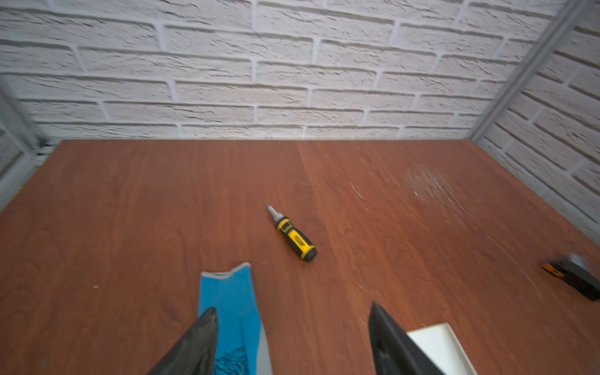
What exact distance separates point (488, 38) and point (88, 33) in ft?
2.82

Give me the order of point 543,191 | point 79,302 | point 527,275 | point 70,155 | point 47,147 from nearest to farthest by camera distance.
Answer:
point 79,302 → point 527,275 → point 70,155 → point 47,147 → point 543,191

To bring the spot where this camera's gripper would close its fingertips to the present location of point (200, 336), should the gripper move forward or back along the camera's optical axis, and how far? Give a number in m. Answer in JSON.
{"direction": "back", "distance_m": 0.019}

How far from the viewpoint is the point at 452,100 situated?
24.60 inches

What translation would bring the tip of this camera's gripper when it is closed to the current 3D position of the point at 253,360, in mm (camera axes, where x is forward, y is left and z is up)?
(143, 45, -122)

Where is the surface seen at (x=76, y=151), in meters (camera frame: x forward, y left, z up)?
(0.436, 0.451, 0.086)

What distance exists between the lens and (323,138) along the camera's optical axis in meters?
0.62

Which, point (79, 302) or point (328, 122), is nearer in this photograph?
point (79, 302)

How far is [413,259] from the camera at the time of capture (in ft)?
1.22

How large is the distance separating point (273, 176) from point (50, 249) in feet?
1.20

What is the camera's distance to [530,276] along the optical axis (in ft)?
1.25

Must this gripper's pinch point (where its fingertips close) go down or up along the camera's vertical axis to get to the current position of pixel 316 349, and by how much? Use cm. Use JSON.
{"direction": "down", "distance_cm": 13.2}

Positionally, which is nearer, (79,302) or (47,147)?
(79,302)

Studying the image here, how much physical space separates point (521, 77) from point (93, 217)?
104.4 centimetres

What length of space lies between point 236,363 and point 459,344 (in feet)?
0.99

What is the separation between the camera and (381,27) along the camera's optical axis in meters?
0.46

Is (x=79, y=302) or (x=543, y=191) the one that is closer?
(x=79, y=302)

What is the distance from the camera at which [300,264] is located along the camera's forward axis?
1.112 feet

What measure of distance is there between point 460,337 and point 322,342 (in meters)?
0.20

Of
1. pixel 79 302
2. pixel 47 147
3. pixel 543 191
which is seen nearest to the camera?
pixel 79 302

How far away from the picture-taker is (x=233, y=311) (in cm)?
27.0

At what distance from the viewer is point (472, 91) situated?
616 mm

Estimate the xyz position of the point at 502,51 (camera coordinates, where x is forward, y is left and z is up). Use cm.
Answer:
(54.8, -53.8, 35.1)

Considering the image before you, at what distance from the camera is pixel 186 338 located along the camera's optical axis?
0.07m

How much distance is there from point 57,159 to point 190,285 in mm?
391

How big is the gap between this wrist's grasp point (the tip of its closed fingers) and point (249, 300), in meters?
0.21

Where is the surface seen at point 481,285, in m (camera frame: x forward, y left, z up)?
(0.357, -0.318, -0.142)
